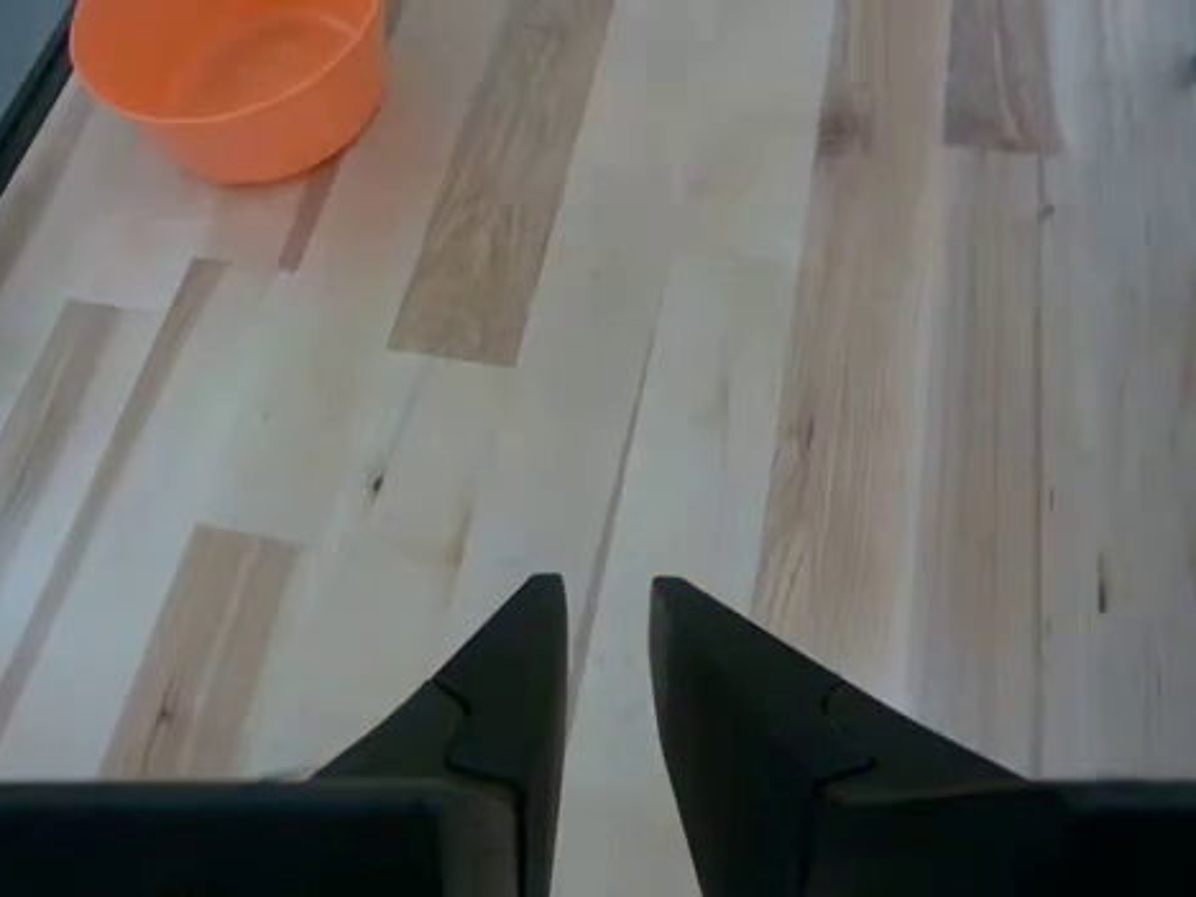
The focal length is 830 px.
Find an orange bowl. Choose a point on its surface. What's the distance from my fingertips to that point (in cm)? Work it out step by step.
Where the fingertips would meet: pixel (603, 608), depth ≈ 10.9 cm
Orange bowl: pixel (249, 77), depth ≈ 34.8 cm
Ahead = object depth − fingertip depth = 34.8 − 10.9 = 23.9 cm
Right of the fingertips ≈ -12.7 cm
Down from the fingertips ≈ -18.3 cm
Distance = √(ahead² + right² + down²) = √(23.9² + (-12.7)² + (-18.3)²) = 32.7 cm
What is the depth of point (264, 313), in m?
0.30
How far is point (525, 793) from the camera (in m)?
0.06
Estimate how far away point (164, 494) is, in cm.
27.5
